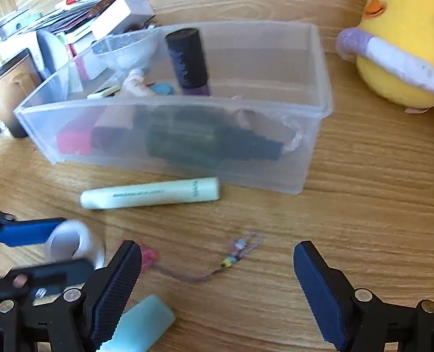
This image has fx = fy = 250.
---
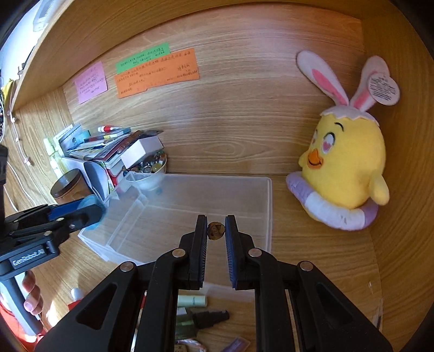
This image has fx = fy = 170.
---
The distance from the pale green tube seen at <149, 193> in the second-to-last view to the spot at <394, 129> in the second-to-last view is 0.229 m.
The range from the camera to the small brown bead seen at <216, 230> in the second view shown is 0.121 m.
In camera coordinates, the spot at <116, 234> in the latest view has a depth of 0.256 m.
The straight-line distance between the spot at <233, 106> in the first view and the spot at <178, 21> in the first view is 0.309 m.
